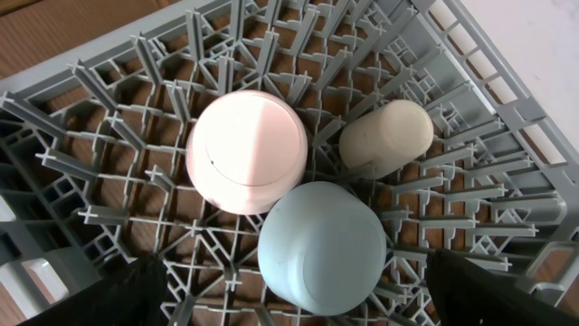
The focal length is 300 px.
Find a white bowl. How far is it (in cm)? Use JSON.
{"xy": [246, 148], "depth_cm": 24.8}
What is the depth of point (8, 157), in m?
0.274
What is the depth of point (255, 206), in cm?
26.1
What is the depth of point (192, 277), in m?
0.293
